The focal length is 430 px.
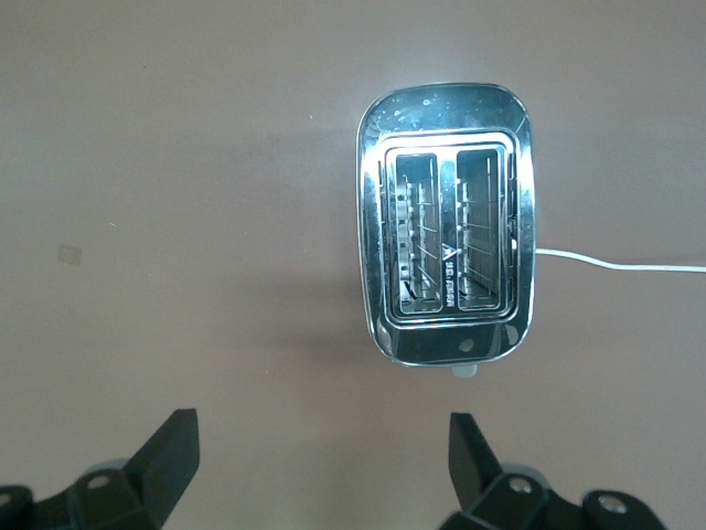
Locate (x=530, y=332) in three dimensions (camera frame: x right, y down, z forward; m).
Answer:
(0.237, 0.090, 0.580)

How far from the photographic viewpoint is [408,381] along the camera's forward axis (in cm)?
58.9

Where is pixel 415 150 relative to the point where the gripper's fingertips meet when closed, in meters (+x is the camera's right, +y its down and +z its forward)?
(0.062, -0.159, 0.201)

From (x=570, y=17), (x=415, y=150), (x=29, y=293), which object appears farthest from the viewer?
(x=29, y=293)

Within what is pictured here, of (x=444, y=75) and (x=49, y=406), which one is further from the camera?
(x=49, y=406)

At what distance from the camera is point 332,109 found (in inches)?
21.19

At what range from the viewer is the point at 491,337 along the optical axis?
38.7 centimetres

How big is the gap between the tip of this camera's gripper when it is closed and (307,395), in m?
0.447

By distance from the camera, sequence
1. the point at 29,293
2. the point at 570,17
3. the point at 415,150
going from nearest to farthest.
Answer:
the point at 415,150 < the point at 570,17 < the point at 29,293

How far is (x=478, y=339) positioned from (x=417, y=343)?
55 mm

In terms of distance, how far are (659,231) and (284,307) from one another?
0.509 m

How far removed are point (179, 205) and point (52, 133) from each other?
0.183 metres

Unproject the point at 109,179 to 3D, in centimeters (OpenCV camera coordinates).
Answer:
(-31.9, -11.3, 54.9)

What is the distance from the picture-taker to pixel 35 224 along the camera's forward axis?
0.555 metres

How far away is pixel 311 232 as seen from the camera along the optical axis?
1.836ft

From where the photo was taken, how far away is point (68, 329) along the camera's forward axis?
1.887 ft

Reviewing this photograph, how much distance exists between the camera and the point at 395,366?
587 mm

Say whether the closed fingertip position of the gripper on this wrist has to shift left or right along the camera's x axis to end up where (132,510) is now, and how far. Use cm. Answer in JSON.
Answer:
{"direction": "left", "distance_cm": 4.0}

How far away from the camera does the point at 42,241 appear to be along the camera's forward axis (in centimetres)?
55.8

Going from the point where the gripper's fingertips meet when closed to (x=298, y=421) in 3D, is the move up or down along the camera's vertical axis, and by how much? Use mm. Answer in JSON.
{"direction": "down", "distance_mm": 156}

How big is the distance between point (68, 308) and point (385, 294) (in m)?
0.456

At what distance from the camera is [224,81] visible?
0.533m

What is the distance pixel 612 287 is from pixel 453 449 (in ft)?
1.722

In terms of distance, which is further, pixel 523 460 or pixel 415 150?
pixel 523 460

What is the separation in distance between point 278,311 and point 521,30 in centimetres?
47.3

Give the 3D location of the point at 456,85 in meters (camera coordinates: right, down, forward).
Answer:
(0.085, -0.153, 0.359)
